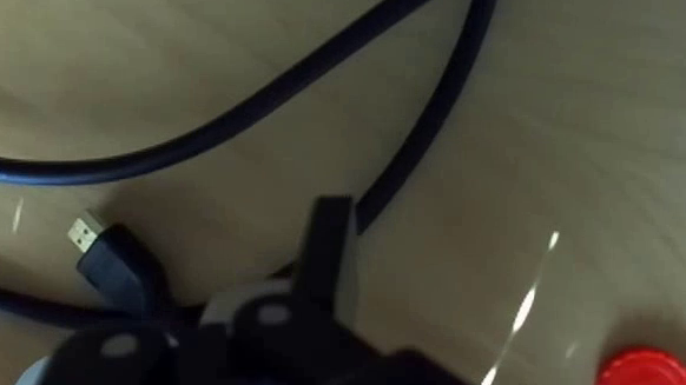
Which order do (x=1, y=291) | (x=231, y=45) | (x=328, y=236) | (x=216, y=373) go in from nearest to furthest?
(x=216, y=373), (x=328, y=236), (x=231, y=45), (x=1, y=291)

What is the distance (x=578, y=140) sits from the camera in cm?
26.2

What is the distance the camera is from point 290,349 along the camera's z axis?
0.361 ft

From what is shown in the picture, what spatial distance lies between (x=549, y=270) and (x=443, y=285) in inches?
1.33

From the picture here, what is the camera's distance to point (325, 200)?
0.498ft

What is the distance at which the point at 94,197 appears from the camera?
29.0cm

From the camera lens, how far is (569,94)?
10.25 inches

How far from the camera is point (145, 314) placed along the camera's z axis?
284 mm

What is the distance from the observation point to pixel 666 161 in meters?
0.258

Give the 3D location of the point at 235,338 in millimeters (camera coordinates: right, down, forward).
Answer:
(-14, 19, 115)

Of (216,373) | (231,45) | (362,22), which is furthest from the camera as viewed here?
(231,45)

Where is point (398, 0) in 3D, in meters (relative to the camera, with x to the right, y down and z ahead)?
(0.016, -0.056, 0.247)

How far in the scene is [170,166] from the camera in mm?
284

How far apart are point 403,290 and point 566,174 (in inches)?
2.49

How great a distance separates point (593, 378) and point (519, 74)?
0.099m

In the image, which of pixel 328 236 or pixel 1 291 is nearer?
pixel 328 236

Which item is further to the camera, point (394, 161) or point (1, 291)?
point (1, 291)

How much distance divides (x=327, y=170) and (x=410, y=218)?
31mm

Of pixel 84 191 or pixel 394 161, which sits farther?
pixel 84 191

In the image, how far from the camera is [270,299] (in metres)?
0.119

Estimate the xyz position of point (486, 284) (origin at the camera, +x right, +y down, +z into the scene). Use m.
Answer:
(0.045, 0.029, 0.273)

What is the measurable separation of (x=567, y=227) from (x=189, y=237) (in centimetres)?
12.1

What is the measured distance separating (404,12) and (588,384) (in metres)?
0.130
